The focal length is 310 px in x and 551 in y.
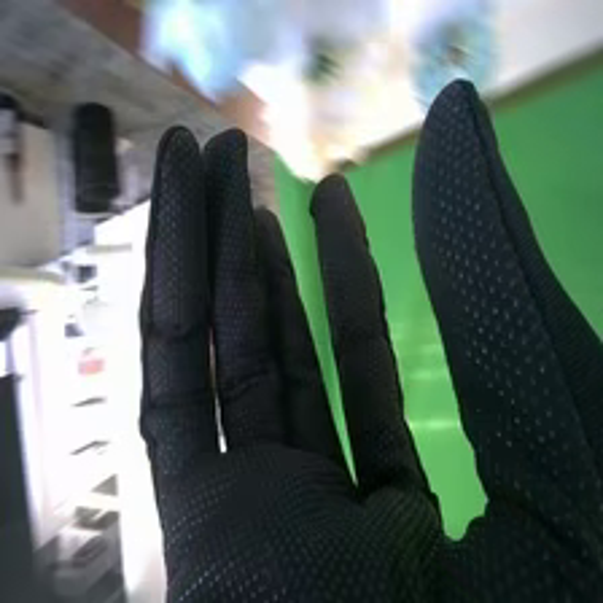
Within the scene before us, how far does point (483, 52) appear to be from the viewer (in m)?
0.18

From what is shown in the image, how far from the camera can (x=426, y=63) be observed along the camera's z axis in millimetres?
193

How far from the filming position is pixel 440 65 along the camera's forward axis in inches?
7.50

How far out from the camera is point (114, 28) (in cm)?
14.6

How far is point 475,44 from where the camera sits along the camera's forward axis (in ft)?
0.59

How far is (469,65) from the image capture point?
189 mm

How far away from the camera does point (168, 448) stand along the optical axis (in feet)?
0.28

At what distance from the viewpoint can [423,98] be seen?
0.691ft

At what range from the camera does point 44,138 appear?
5.778ft
